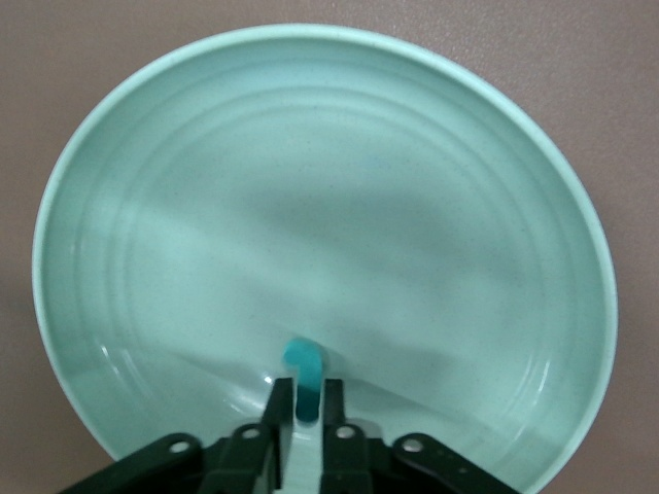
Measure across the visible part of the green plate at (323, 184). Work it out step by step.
Actual span: about 18.0 cm
Opposite edges: (37, 226), (612, 274)
Span in pixels = sqrt((612 - 37)^2 + (274 - 226)^2) = 577 px
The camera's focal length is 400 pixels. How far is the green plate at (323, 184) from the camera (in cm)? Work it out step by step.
Distance = focal length * actual span / span in pixels = 400 * 18.0 / 577 = 12.5 cm
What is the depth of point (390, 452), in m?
0.11
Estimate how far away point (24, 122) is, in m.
0.15
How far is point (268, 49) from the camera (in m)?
0.11
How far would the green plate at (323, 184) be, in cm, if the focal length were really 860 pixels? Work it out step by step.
Distance = focal length * actual span / span in pixels = 860 * 18.0 / 577 = 26.8 cm
